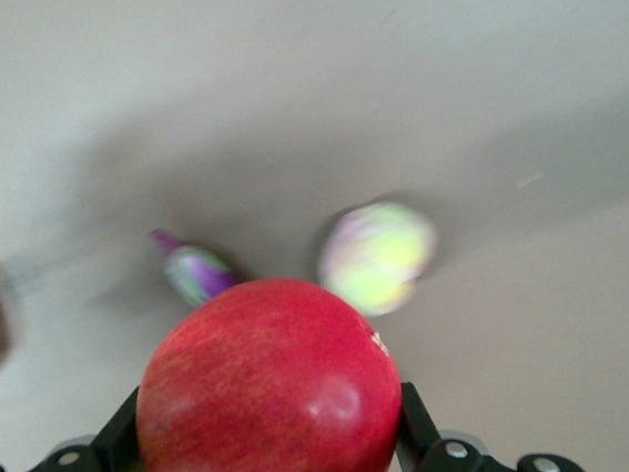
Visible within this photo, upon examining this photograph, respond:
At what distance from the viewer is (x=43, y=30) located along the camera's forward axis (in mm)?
328

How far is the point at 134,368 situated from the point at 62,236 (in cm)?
15.4

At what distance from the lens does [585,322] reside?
0.344m

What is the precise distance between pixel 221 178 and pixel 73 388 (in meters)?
0.316

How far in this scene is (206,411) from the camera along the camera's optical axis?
0.107m

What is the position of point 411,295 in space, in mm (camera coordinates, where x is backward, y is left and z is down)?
(-361, -80, 50)

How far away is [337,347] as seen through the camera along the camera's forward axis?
117 mm

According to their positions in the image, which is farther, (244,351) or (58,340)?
(58,340)

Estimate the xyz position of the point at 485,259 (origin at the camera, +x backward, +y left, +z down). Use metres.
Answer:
(-0.339, -0.134, 0.018)

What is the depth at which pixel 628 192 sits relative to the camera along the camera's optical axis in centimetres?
30.4

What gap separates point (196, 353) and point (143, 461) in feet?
0.115

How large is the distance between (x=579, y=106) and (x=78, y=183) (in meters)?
0.398

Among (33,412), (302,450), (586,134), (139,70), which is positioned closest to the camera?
(302,450)

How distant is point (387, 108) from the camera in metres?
0.309

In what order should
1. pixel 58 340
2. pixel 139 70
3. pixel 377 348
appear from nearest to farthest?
pixel 377 348, pixel 139 70, pixel 58 340

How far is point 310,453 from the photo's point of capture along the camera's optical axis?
10.6 cm

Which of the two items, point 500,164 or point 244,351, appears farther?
point 500,164

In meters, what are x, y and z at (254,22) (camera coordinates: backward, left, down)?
(-0.302, 0.043, -0.151)

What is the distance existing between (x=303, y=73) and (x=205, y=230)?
6.06 inches

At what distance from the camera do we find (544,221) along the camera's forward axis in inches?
12.61

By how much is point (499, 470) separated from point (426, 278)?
9.93 inches

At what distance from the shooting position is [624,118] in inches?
11.30

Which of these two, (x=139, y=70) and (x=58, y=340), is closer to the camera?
(x=139, y=70)
